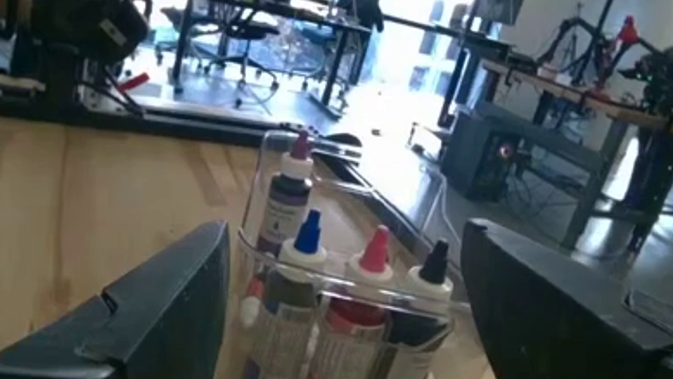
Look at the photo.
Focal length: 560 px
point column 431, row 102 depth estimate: 4.6 metres
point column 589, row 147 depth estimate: 2.9 metres
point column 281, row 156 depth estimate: 0.5 metres
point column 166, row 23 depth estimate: 3.8 metres
